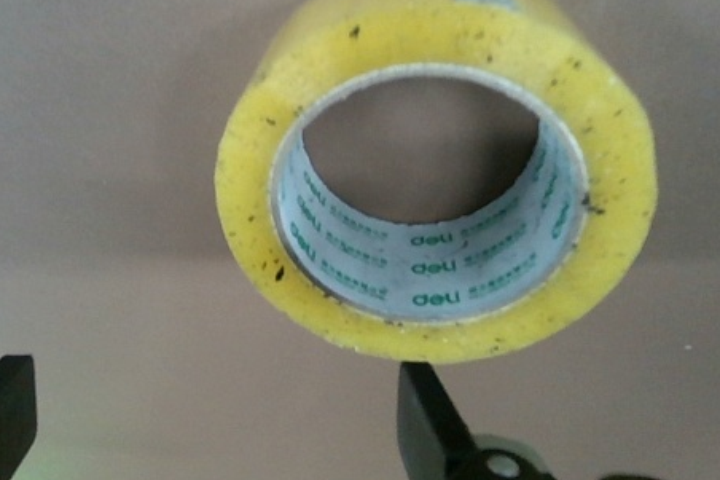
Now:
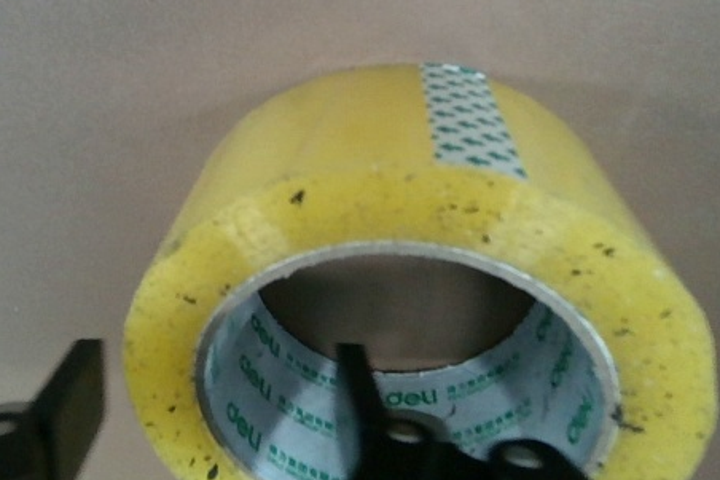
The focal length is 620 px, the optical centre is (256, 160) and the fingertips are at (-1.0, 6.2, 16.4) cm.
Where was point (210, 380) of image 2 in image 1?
[280, 197]
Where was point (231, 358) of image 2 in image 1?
[292, 192]
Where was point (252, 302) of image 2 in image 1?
[304, 158]
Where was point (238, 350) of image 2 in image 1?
[295, 189]
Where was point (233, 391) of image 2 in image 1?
[294, 216]
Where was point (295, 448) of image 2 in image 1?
[341, 266]
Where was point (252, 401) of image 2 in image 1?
[307, 228]
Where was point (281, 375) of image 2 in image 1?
[327, 218]
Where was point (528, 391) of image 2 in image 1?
[524, 218]
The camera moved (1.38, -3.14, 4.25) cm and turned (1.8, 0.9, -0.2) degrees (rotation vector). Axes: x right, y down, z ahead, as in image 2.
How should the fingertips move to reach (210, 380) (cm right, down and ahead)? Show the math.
Match in image 1: (280, 197)
Lens distortion: small
Corrected for the turn = (280, 197) rotated by (-1.8, -0.9, 0.2) degrees = (270, 217)
Disparity in y = 217 - 380 = -163 px
Pixels from centre = 217 - 160 = 57 px
Depth = (focal length * move down - pixels from centre * move ahead) / disparity = (620 * (-3.14) - 57 * 4.25) / (-163) = (-1946.8 - 242.25) / (-163) = -2189.05 / (-163) = 13.4 cm
Right of the camera = (x - centre x) * depth / focal length = (210 - 256) * 13.4 / 620 = -1.0 cm
Down from the camera = (y - centre y) * depth / focal length = (380 - 160) * 13.4 / 620 = 4.8 cm
Offset = (right, down, depth) - fingertips = (-1.0, 4.8, 13.4) - (-1.0, 6.2, 16.4) = (0.0, -1.4, -3.0) cm
Is that point where the fingertips would close? maybe
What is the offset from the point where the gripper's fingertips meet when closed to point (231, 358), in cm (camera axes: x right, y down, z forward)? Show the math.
Match in image 1: (292, 192)
Lens distortion: small
Corrected for the turn = (292, 192) rotated by (-1.8, -0.9, 0.2) degrees = (282, 212)
Disparity in y = 212 - 358 = -146 px
Pixels from centre = 212 - 160 = 52 px
Depth = (focal length * move down - pixels from centre * move ahead) / disparity = (620 * (-3.14) - 52 * 4.25) / (-146) = (-1946.8 - 221) / (-146) = -2167.8 / (-146) = 14.8 cm
Right of the camera = (x - centre x) * depth / focal length = (231 - 256) * 14.8 / 620 = -0.6 cm
Down from the camera = (y - centre y) * depth / focal length = (358 - 160) * 14.8 / 620 = 4.7 cm
Offset = (right, down, depth) - fingertips = (-0.6, 4.7, 14.8) - (-1.0, 6.2, 16.4) = (0.4, -1.5, -1.6) cm
Is that point where the fingertips would close? maybe
